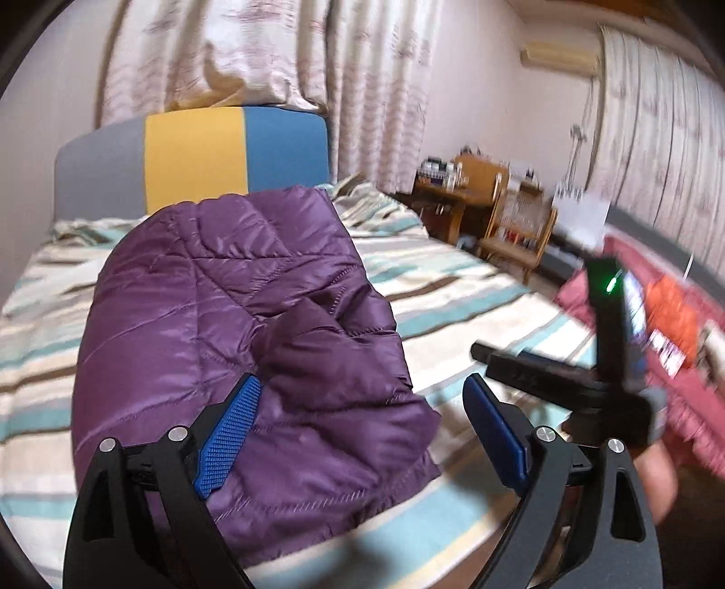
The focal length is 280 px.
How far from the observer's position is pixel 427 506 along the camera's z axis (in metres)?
0.16

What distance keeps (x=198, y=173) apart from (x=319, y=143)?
1.715 ft

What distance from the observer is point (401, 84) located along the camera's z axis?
1113 millimetres

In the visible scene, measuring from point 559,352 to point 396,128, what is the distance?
135.0 cm

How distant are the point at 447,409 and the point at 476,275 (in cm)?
33.1

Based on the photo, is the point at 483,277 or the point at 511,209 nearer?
the point at 483,277

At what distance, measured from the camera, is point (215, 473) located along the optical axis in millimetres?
62

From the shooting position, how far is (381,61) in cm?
97.8

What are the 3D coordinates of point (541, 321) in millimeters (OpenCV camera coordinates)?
(299, 31, 402)

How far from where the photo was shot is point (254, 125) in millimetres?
829

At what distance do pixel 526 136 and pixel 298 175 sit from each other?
2.27 meters

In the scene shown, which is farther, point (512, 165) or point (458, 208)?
point (512, 165)

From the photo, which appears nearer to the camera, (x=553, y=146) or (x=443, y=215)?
(x=443, y=215)

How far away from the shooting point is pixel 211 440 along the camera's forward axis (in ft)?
0.21

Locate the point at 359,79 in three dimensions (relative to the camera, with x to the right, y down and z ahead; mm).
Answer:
(-18, -1007, 970)

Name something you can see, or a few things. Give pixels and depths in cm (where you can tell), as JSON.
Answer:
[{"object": "purple quilted jacket", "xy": [236, 317]}, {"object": "striped bed cover", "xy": [453, 290], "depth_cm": 43.7}]

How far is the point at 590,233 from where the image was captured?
1785mm

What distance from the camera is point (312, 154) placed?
40.65 inches
